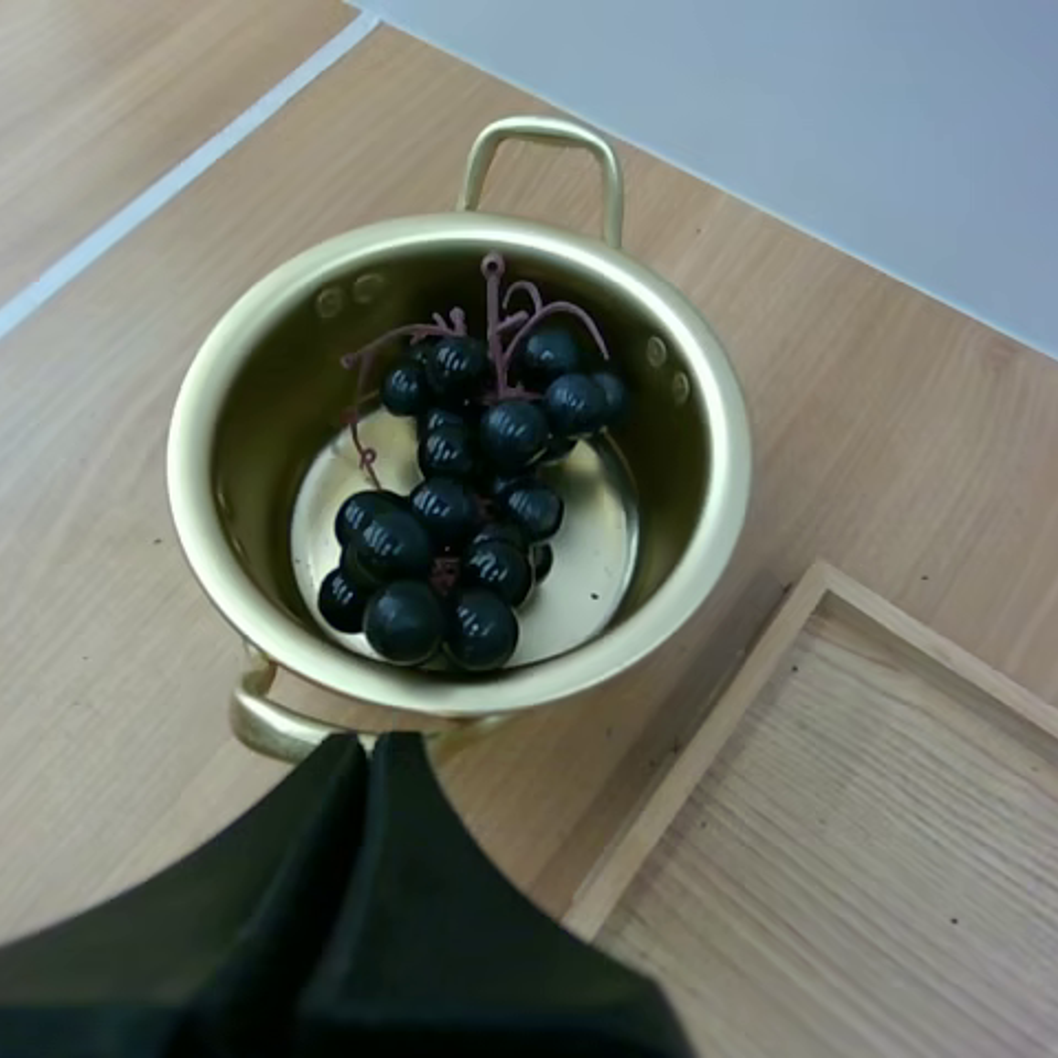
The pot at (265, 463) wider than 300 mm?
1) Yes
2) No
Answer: 2
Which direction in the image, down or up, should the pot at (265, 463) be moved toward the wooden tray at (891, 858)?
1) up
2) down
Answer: 2
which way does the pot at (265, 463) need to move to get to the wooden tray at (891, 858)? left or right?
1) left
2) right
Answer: 2
